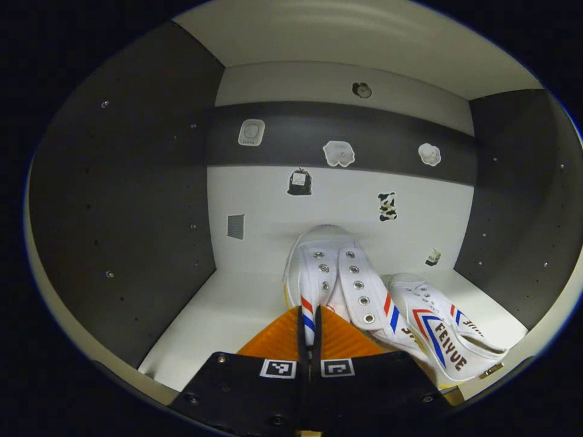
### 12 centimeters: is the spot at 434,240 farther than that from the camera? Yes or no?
Yes.

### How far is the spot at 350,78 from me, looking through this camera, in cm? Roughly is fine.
22 centimeters or so.

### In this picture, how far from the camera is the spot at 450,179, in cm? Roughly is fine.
25 centimeters.

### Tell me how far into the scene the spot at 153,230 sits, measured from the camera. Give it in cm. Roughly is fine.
Roughly 18 centimeters from the viewpoint.

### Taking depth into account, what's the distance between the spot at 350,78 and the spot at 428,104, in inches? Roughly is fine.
Somewhere around 6 inches.

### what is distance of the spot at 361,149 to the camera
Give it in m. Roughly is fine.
0.25 meters or so.

